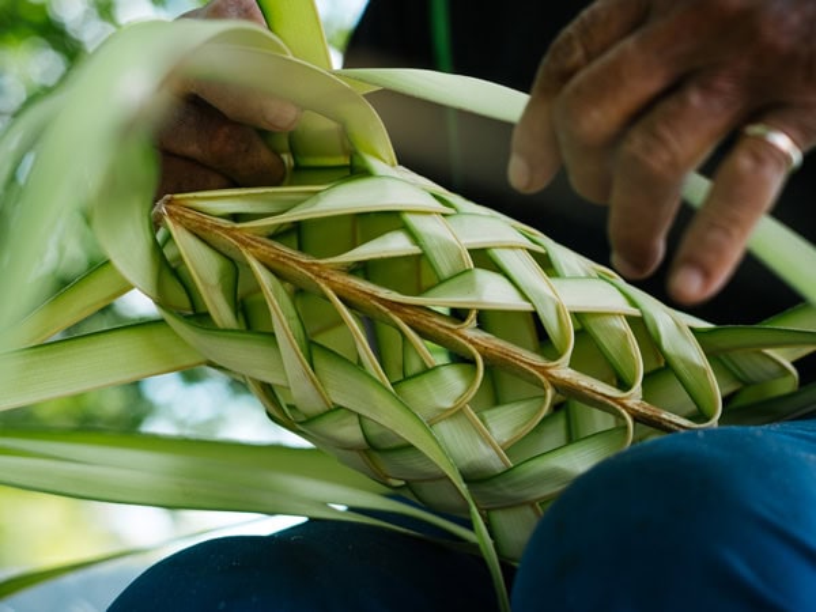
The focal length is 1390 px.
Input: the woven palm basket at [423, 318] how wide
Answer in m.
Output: 0.155 meters
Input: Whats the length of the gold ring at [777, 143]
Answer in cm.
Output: 2.0 centimeters
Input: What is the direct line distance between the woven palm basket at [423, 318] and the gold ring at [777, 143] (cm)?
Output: 15.6 centimeters
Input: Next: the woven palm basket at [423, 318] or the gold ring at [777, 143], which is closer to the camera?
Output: The gold ring
